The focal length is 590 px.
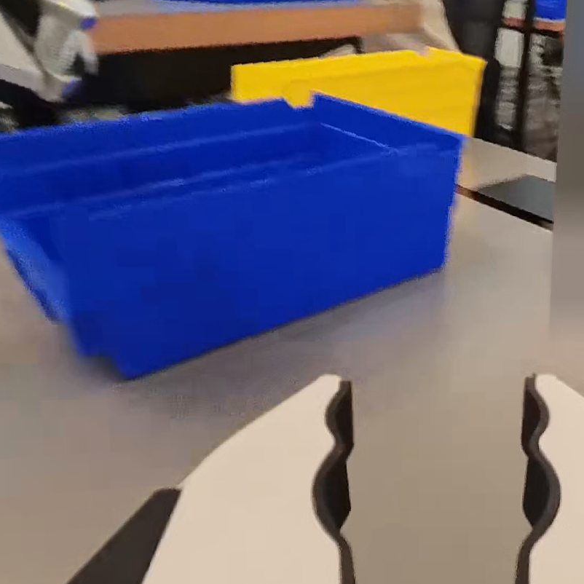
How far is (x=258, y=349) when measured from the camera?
1.362ft

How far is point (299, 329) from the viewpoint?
0.43 meters

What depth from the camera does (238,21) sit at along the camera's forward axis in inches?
32.14

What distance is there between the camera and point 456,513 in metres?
0.26

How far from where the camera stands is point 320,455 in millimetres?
98

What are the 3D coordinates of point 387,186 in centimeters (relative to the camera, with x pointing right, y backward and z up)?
(7.1, -42.9, 6.9)

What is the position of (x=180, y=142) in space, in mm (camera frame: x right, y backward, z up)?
(-80, -573, 115)

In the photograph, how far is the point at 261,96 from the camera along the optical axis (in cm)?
78.0

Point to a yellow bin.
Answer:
(369, 89)

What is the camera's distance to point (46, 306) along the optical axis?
446 millimetres

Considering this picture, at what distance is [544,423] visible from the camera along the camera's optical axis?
0.322 feet
